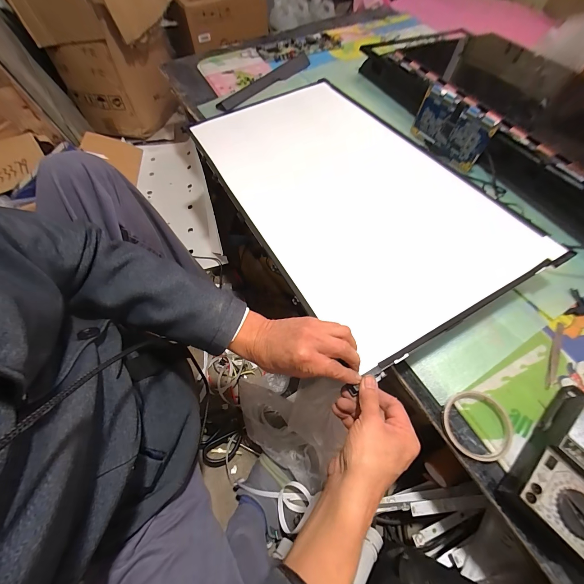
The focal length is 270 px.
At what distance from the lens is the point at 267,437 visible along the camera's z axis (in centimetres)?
55.4

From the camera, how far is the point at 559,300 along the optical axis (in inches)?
18.59

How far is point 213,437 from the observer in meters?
0.609

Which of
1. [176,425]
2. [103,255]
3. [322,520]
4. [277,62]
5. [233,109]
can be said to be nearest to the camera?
[322,520]

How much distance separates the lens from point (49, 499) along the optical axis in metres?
0.171

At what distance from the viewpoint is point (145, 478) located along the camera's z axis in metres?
0.328

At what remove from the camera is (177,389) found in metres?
0.409

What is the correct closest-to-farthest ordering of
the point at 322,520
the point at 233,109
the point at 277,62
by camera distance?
the point at 322,520, the point at 233,109, the point at 277,62

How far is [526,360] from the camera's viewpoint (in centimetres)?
42.7

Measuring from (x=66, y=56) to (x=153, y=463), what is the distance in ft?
4.084

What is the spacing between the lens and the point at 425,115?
0.670 metres

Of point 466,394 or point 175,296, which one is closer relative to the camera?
point 175,296

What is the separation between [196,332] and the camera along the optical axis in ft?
1.080

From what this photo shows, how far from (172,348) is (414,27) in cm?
140.9

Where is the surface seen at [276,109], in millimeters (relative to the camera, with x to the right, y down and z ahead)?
(-45, -503, 751)

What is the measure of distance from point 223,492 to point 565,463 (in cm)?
58.6

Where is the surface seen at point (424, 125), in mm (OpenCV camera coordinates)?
(330, -417, 685)

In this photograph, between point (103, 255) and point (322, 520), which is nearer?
point (322, 520)

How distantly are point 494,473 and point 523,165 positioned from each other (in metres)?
0.607

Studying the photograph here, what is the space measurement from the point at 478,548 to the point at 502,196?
67.0cm

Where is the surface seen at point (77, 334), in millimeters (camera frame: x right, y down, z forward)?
(-235, 46, 297)

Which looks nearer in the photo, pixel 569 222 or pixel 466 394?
pixel 466 394

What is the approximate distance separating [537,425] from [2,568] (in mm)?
542
